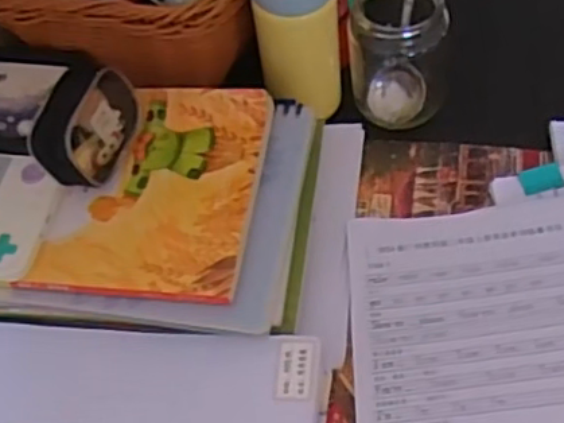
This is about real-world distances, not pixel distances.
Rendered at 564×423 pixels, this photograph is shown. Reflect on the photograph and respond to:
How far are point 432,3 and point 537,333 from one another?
251 millimetres

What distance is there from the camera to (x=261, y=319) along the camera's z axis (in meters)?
0.507

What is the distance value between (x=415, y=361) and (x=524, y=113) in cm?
24.9

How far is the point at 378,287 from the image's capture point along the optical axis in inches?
21.95

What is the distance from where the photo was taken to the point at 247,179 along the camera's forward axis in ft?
1.784

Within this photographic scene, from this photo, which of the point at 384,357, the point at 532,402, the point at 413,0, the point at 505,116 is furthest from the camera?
the point at 505,116

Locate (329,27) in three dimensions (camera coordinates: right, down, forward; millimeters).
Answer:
(36, -141, 598)

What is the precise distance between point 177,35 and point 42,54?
140 mm

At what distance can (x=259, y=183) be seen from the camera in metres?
0.553

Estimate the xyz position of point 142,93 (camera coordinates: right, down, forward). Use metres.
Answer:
(-0.103, -0.087, 0.590)

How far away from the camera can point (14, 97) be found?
23.49 inches

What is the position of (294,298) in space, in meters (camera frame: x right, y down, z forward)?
(0.009, 0.060, 0.542)

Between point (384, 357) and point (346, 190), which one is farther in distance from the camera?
point (346, 190)

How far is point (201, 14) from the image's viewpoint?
21.61 inches

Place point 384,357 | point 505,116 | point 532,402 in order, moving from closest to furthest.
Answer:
point 532,402
point 384,357
point 505,116

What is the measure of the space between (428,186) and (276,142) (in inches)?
5.00

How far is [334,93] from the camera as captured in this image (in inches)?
25.08

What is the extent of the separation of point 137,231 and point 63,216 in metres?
0.053

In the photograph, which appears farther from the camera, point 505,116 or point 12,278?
point 505,116

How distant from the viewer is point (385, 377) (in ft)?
1.708

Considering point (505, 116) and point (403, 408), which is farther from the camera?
point (505, 116)

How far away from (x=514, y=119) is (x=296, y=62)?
0.631 ft

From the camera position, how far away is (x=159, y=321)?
20.47 inches
